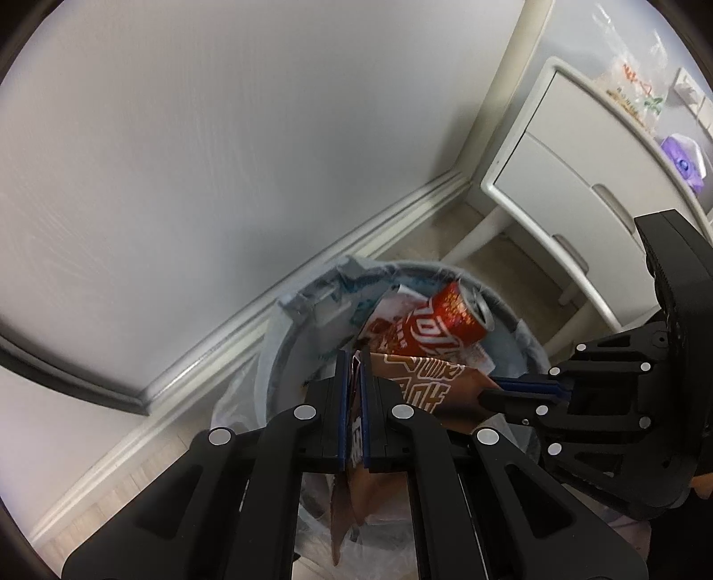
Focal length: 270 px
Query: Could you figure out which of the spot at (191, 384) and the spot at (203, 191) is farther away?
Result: It would be the spot at (191, 384).
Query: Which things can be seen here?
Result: A black gripper, a brown wrapper, a red can, a lined trash bin, a white drawer unit, a clear plastic bag, a purple package and a wall socket.
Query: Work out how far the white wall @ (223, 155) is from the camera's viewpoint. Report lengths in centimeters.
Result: I'd estimate 19.6cm.
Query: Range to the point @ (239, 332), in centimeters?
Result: About 39.7cm from the camera.
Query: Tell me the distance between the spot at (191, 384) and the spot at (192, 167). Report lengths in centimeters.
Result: I'd say 32.0cm.
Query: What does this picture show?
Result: A black gripper holds a brown printed wrapper over a lined trash bin that has a red can in it, beside a white piece of furniture with drawers.
